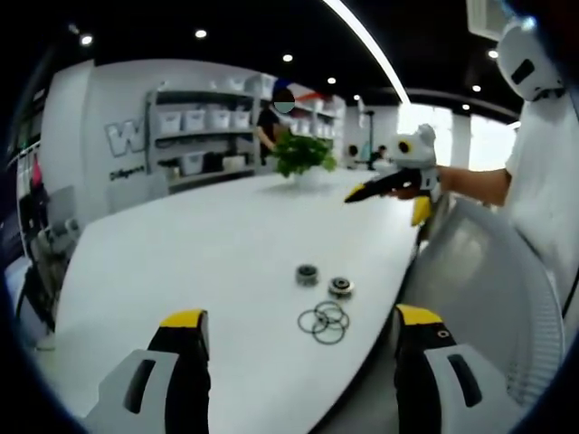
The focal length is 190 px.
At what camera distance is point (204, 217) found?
25.00 inches

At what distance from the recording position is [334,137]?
428.2 cm

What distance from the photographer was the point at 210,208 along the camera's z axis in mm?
732

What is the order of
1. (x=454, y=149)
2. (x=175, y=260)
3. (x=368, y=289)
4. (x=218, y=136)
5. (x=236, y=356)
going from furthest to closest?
(x=454, y=149)
(x=218, y=136)
(x=175, y=260)
(x=368, y=289)
(x=236, y=356)

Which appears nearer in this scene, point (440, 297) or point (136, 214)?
point (440, 297)

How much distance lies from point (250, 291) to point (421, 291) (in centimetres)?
30.1

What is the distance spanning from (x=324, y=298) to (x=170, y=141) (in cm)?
270.2

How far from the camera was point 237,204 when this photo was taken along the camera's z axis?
0.773 metres

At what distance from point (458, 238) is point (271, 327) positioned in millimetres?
334

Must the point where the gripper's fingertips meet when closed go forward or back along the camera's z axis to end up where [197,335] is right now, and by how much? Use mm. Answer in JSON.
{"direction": "back", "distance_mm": 44}

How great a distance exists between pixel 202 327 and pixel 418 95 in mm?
6046

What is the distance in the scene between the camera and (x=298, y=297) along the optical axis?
0.971 feet

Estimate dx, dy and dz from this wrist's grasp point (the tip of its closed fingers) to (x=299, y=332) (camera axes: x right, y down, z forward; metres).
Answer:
(0.002, 0.091, 0.116)

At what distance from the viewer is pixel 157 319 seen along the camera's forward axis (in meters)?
0.218

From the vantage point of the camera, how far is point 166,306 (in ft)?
0.811

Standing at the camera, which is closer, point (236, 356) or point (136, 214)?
point (236, 356)

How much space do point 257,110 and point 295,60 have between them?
1.870 meters

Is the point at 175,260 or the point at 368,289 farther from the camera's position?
the point at 175,260

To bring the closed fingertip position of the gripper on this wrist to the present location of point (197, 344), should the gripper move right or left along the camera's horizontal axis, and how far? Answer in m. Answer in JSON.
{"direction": "left", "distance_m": 0.048}

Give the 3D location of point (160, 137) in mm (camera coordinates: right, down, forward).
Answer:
(-1414, -882, 1506)

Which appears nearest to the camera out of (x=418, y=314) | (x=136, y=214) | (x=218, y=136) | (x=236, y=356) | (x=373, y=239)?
(x=418, y=314)

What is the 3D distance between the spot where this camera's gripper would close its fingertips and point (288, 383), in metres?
0.130

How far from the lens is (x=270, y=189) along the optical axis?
1.019 metres

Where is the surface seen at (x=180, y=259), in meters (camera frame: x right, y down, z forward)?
(-0.266, 0.087, 0.381)

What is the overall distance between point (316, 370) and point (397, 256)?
0.325m

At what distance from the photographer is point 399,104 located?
4.083 metres

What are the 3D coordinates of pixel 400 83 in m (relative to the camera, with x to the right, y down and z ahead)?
(2.130, -2.828, 2.733)
